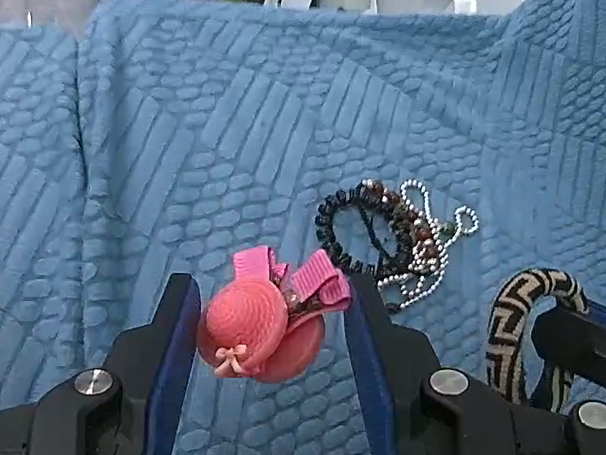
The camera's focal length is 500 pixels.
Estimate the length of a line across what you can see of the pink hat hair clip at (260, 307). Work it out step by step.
True size: about 2.7 cm
Opposite edges: (223, 287), (321, 341)
Apparent size = sqrt((321 - 223)^2 + (341 - 287)^2) = 112 px
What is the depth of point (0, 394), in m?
0.167
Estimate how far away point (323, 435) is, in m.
0.197
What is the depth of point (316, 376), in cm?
21.2
